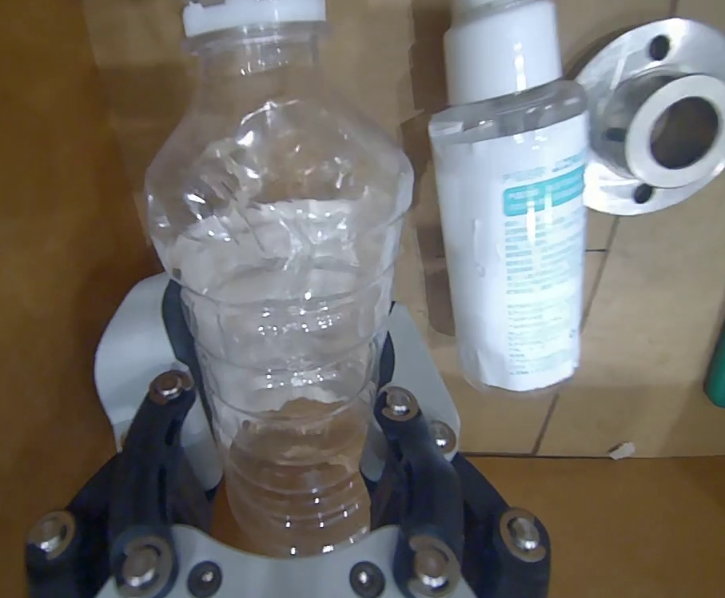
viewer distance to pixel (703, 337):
0.177 m
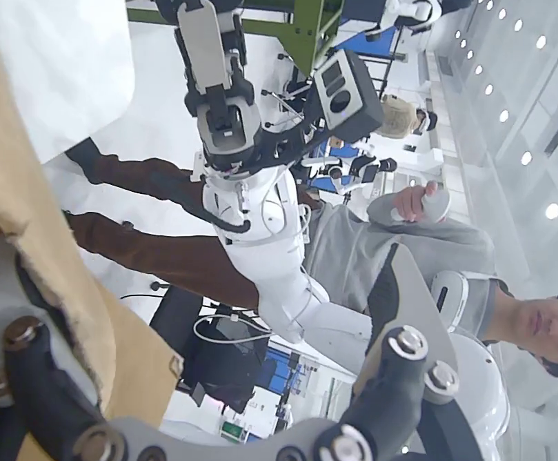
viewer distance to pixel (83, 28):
0.328 m
